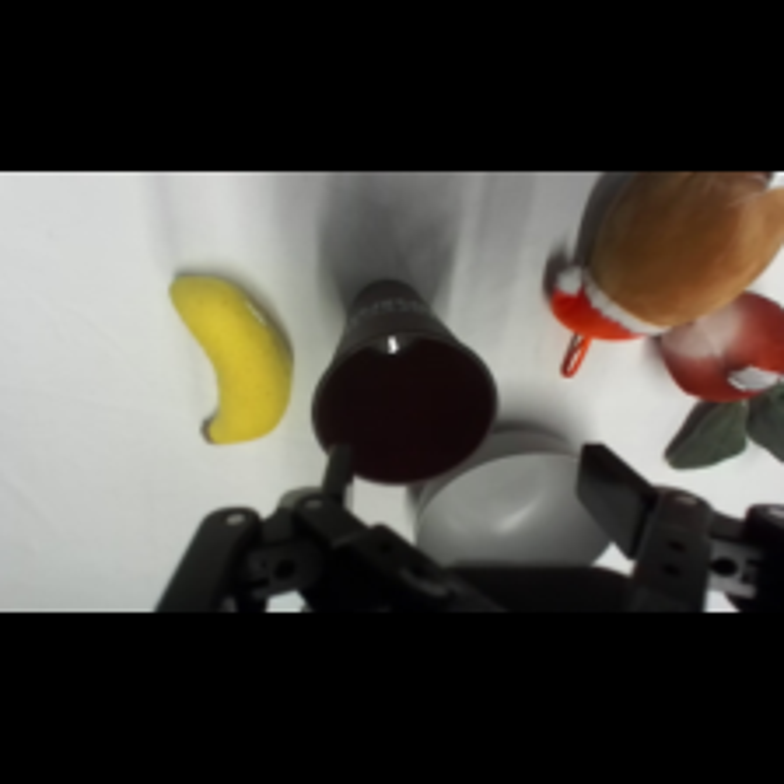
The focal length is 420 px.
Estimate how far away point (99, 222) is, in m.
0.277
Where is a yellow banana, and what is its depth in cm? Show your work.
Position in the image: (250, 362)
Endpoints: (220, 282), (257, 435)
Size in the image = √((257 − 220)² + (435 − 282)²) = 157 px
Actual size ≈ 11.6 cm
Depth = focal length × actual size ÷ size in the image = 420 × 11.6 ÷ 157 = 31.0 cm
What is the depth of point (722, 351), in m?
0.283
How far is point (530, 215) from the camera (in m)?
0.291
